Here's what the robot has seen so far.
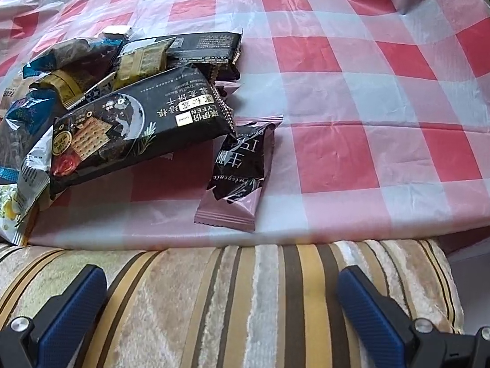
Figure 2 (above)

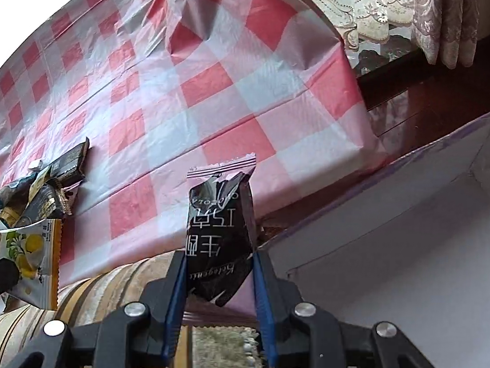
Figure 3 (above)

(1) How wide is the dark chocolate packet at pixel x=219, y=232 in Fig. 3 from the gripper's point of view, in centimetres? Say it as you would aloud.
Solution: three centimetres
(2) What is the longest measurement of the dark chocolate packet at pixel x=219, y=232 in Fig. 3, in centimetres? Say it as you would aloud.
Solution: seven centimetres
